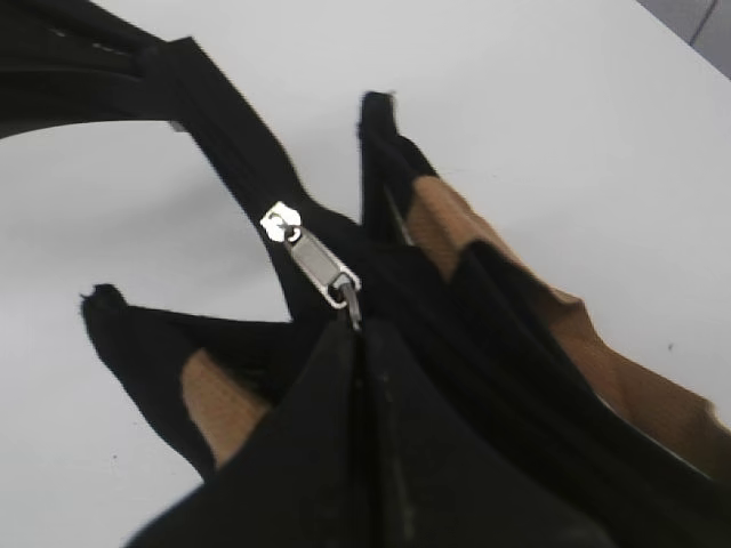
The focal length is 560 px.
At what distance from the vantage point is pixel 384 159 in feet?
0.540

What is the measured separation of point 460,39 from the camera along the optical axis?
16.89 inches

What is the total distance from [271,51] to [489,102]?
18.0 cm

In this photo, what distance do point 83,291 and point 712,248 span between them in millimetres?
390

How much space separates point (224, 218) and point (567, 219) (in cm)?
22.4

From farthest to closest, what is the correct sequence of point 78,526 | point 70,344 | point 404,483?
point 70,344 > point 78,526 > point 404,483

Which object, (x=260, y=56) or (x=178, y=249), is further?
(x=260, y=56)

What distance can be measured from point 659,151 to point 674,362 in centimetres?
14.0

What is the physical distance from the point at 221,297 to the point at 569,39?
1.017 feet

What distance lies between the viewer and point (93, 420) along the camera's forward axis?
0.333 m

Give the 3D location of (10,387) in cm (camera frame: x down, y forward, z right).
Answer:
(8.3, 34.9, -22.0)

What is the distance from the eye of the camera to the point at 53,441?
1.083 feet

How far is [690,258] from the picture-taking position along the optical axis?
0.326m

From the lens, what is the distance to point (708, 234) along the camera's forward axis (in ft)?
1.087

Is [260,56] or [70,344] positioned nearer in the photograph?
[70,344]

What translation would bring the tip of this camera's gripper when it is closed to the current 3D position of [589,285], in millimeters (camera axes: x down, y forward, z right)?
(-6, 205, 130)

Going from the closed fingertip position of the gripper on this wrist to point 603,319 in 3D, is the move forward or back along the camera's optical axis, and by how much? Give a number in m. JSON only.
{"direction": "forward", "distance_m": 0.196}

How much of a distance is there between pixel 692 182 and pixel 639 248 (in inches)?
2.34

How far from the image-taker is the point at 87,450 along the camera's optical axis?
325mm

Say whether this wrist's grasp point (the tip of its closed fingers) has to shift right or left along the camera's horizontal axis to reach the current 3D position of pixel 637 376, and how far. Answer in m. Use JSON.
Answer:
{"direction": "right", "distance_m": 0.136}

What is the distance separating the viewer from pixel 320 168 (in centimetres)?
39.1

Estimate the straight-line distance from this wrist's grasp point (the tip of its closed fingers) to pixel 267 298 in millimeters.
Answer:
238

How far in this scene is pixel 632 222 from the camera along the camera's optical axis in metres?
0.341

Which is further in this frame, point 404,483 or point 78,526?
point 78,526

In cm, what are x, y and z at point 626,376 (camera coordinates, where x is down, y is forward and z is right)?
(6.2, 28.6, 13.1)

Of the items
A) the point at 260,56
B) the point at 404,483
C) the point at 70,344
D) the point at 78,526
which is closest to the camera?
the point at 404,483

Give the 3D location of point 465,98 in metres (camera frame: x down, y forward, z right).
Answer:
(-0.111, 0.402, 0.070)
